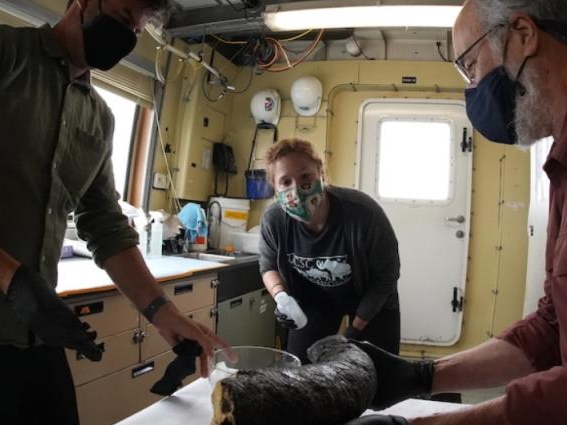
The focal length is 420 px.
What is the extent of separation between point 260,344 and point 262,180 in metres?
1.52

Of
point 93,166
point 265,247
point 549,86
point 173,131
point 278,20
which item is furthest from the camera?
point 173,131

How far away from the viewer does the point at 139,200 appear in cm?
359

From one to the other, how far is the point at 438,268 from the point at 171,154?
8.47ft

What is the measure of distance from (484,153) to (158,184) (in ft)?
9.47

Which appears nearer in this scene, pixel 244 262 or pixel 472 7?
pixel 472 7

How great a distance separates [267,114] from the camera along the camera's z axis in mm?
3975

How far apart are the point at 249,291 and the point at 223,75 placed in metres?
2.07

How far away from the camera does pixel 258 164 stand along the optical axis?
13.6 ft

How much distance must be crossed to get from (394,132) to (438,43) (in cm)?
90

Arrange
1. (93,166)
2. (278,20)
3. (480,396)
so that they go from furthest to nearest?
(480,396) → (278,20) → (93,166)

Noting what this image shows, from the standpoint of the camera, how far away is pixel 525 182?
11.5ft

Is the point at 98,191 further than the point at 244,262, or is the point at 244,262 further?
the point at 244,262

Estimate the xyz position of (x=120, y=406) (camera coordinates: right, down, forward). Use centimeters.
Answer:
(-78, 94, 212)

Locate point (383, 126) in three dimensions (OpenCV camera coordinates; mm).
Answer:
(959, -818, 3873)

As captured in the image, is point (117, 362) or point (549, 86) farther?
point (117, 362)

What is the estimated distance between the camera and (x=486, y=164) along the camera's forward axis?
3.60 m

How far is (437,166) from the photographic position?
3.74 m

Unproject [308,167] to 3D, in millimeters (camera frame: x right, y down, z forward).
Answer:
(117, -201, 1850)

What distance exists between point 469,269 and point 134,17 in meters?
3.35

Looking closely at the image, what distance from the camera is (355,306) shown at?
1895 mm

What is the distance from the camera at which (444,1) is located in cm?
221

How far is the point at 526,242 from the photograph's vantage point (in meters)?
3.50
